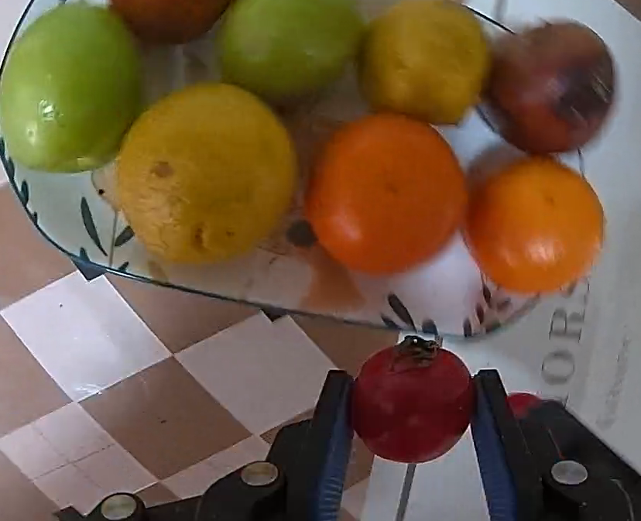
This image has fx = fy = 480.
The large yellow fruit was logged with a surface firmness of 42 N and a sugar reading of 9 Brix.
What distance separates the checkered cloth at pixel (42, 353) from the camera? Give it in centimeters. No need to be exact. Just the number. 18
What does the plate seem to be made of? It seems to be made of glass or glazed ceramic.
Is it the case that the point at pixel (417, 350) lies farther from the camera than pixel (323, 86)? No
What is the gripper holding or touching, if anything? A small red tomato
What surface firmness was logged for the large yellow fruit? 42 N
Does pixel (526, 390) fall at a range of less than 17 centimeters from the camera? No
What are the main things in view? Assorted fruit, a plate, a tomato, a gripper and a checkered surface
